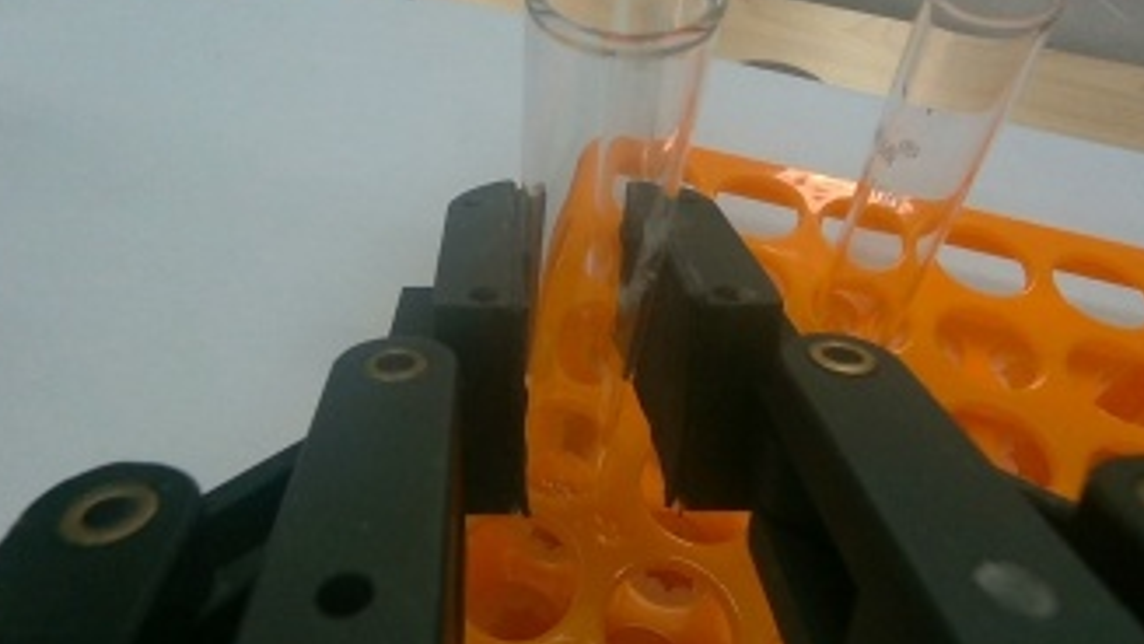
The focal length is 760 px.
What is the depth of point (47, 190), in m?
0.23
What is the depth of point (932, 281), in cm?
14.7
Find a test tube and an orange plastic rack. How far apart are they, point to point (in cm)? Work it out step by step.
Test tube: at (991, 1), depth ≈ 9.1 cm
Orange plastic rack: at (610, 582), depth ≈ 10.7 cm
Difference in the image plane ≈ 8.8 cm
Depth difference = 10.7 - 9.1 = 1.6 cm
Straight-line distance = sqrt(difference in the image plane^2 + depth difference^2) = sqrt(8.8^2 + 1.6^2) = 8.9 cm
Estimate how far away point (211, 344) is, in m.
0.19
